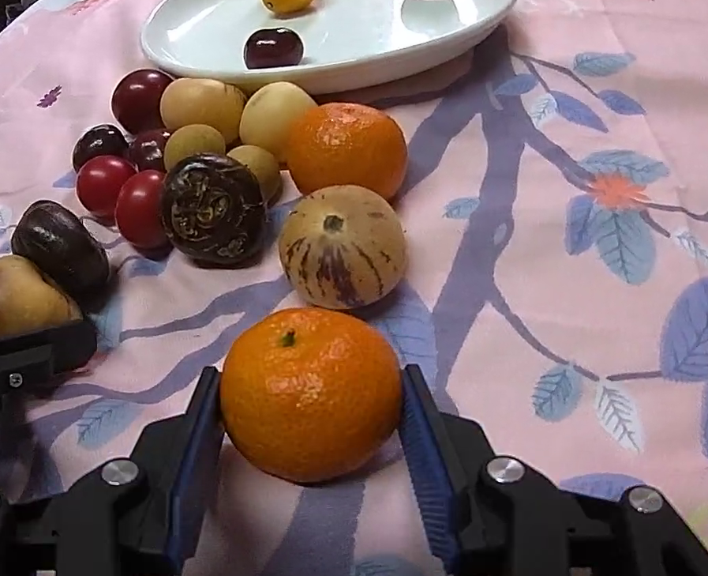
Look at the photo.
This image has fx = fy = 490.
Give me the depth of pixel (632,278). 15.4 centimetres
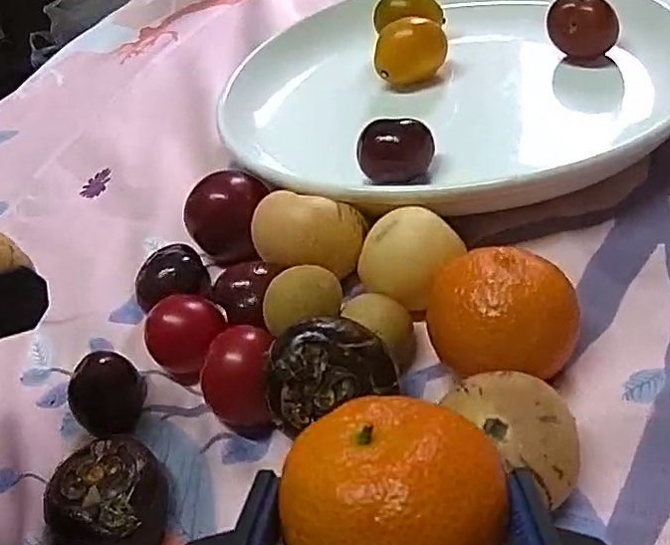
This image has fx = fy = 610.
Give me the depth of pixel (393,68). 32.2 centimetres
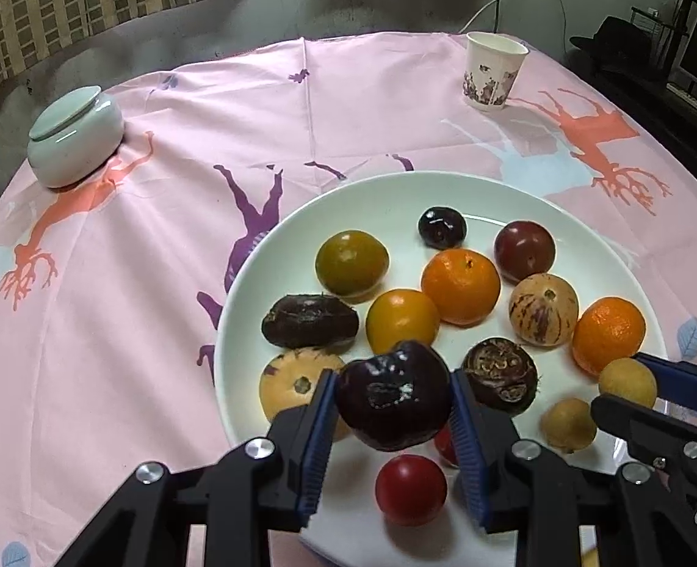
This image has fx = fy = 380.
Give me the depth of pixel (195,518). 6.7 centimetres
